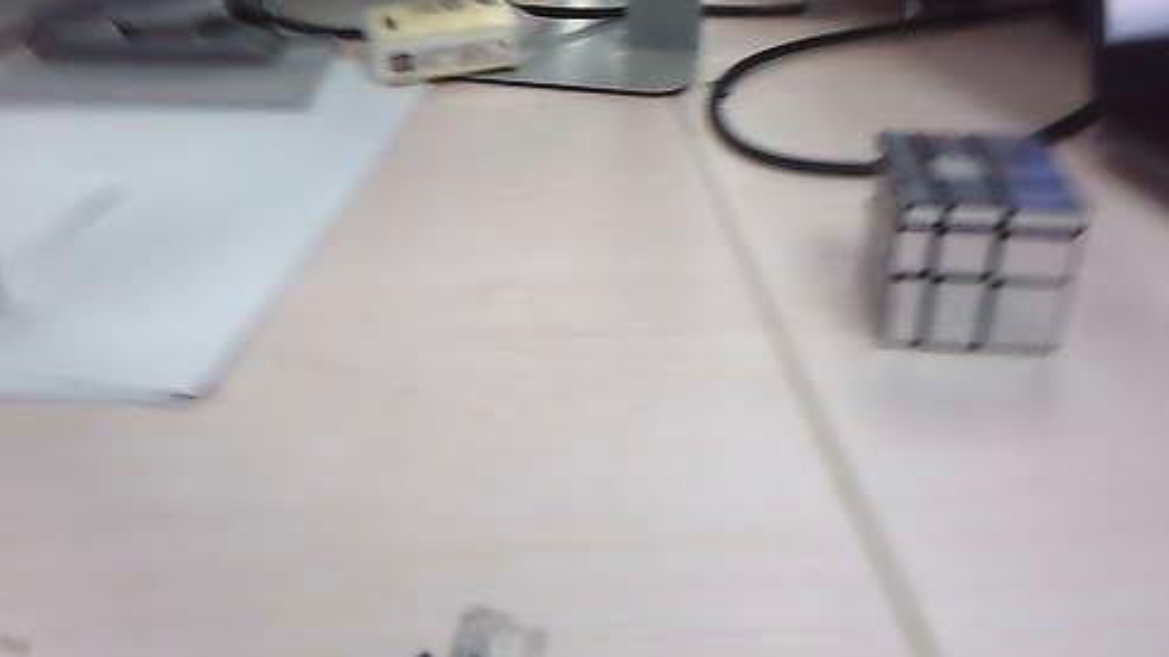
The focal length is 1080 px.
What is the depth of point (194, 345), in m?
0.388
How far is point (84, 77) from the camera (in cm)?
59.9
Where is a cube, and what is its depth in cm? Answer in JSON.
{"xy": [976, 211], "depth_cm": 35.1}
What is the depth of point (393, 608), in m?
0.287
